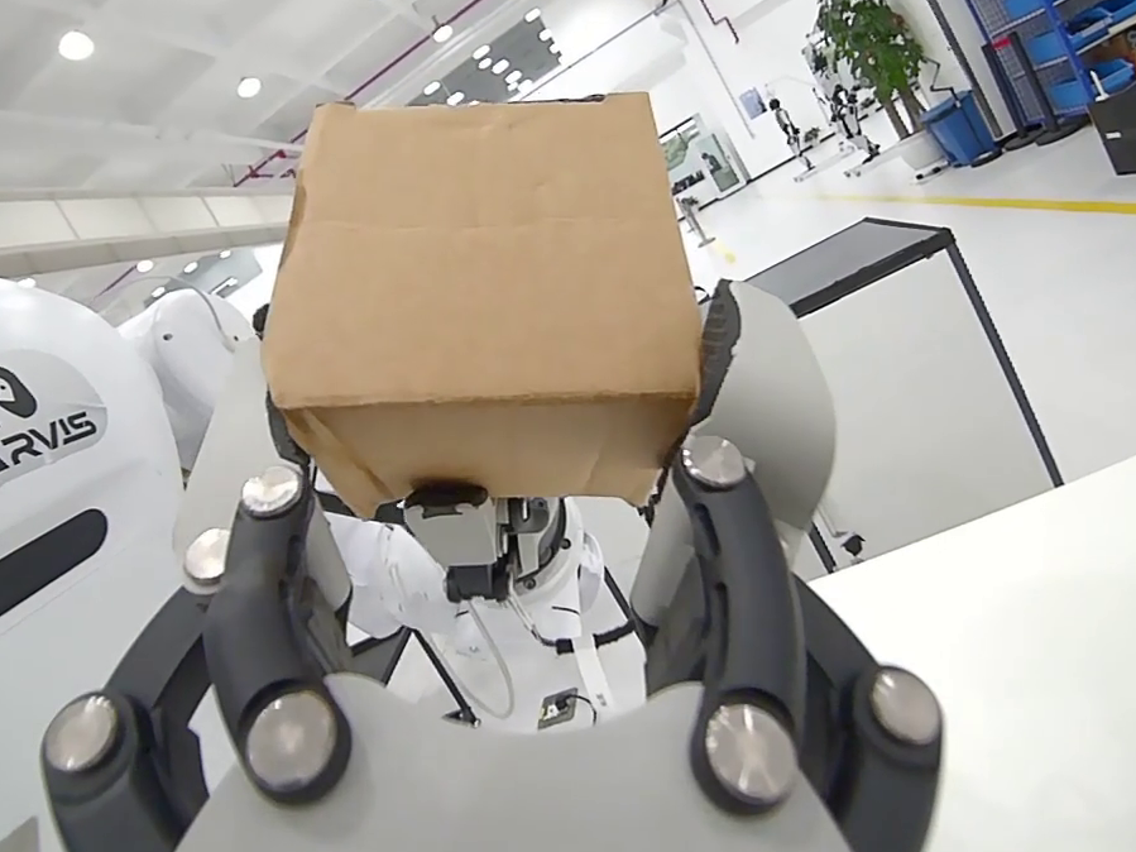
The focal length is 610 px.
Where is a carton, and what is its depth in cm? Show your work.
Location: (485, 282)
Edge pixels: (272, 313), (695, 297)
Apparent size = √((695 - 272)² + (313 - 297)²) = 423 px
Real size ≈ 7.2 cm
Depth = focal length · real size / apparent size = 610 · 7.2 / 423 = 10.4 cm
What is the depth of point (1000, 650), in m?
0.49
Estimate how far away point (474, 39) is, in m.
6.72
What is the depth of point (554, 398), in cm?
9.8
